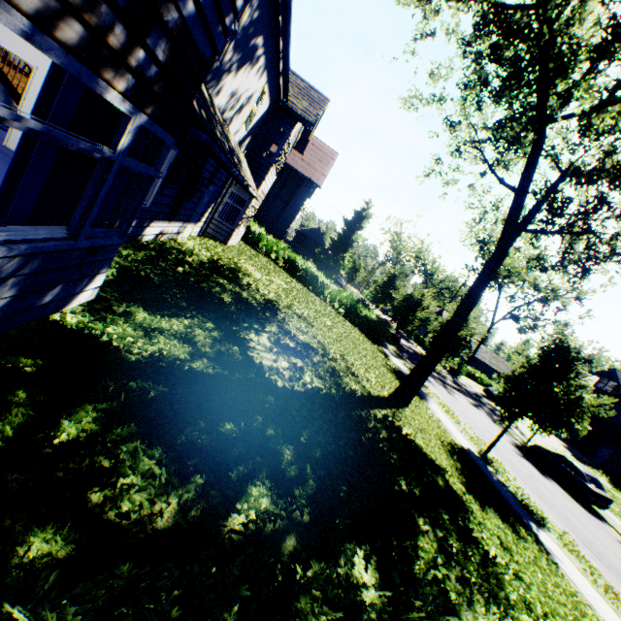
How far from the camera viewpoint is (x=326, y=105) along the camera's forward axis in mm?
15125

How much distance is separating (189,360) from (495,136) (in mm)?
18518

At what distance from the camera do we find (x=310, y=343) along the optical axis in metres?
10.6

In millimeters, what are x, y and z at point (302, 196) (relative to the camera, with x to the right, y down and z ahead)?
(-716, -9903, 26969)

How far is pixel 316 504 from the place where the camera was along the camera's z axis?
12.7 feet

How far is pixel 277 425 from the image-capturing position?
469 centimetres

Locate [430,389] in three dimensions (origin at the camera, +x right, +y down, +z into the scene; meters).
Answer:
(8.37, 5.52, 21.69)

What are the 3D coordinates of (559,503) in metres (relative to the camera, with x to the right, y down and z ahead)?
(12.45, 9.63, 15.53)

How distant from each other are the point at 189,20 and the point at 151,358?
3882mm

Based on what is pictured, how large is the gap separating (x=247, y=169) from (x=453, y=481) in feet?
42.9

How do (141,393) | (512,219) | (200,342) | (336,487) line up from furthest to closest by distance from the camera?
1. (512,219)
2. (200,342)
3. (336,487)
4. (141,393)

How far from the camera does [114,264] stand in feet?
19.7

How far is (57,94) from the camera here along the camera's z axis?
360 centimetres

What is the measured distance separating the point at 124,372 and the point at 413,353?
116ft

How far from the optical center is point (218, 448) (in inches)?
143

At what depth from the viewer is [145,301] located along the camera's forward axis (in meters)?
5.60

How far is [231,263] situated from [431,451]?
9.87 metres

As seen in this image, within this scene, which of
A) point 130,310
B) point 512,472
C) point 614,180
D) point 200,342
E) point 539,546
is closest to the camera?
point 130,310

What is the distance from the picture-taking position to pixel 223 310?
750 cm

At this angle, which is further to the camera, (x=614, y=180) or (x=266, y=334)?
(x=614, y=180)

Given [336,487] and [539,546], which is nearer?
[336,487]

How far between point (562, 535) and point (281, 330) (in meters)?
12.8

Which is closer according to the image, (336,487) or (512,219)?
(336,487)
